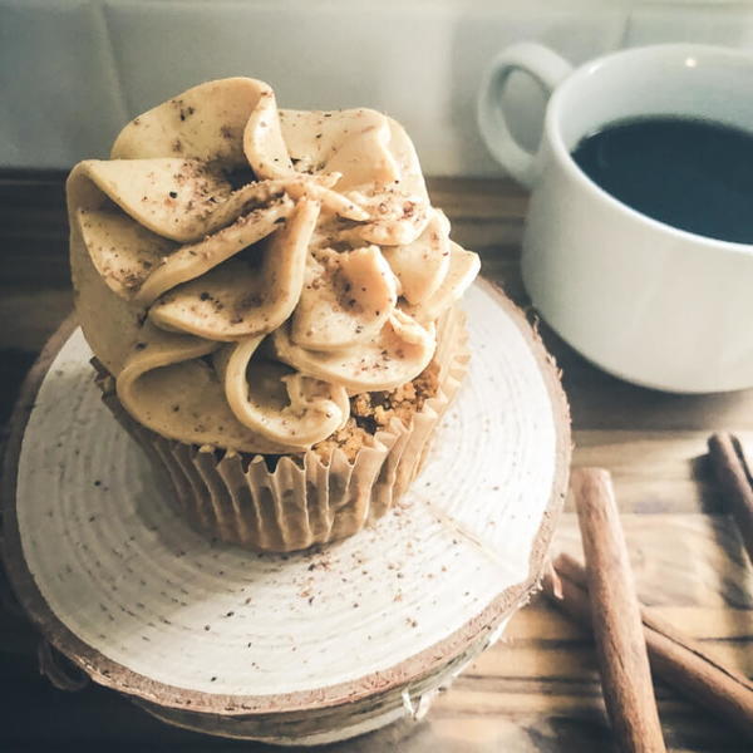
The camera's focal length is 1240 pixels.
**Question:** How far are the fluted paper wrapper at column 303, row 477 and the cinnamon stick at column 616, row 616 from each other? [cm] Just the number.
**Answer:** 8.1

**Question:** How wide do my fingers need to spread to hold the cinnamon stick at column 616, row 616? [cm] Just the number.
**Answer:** 1.0

